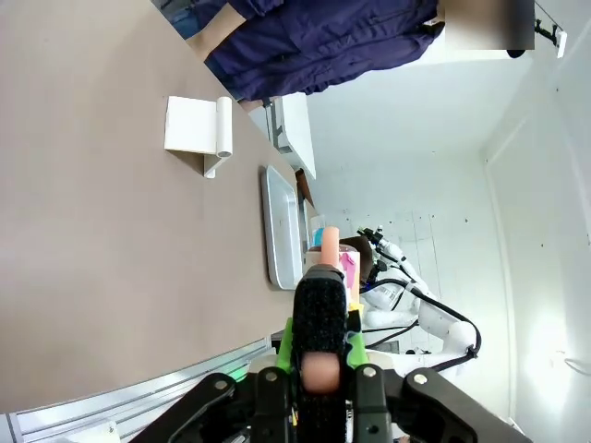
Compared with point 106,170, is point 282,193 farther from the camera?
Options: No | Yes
Yes
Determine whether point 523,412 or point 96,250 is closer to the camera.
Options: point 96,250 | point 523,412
point 96,250
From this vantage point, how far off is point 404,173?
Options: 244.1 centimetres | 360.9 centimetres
360.9 centimetres
